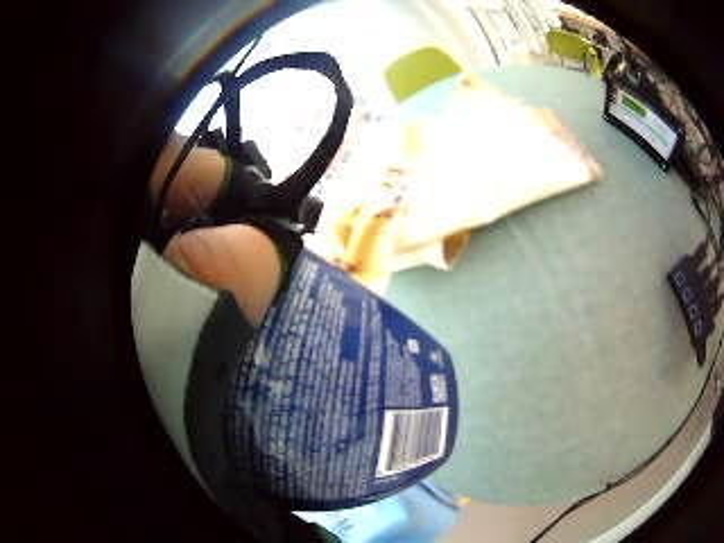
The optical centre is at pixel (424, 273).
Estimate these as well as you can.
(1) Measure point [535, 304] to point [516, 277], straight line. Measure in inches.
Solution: 1.3 in.
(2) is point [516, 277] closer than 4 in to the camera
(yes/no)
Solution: No.
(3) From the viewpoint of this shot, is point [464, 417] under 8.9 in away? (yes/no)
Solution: Yes.
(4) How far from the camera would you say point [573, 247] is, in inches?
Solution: 5.8 in.
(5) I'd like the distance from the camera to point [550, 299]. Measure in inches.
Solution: 5.9 in.
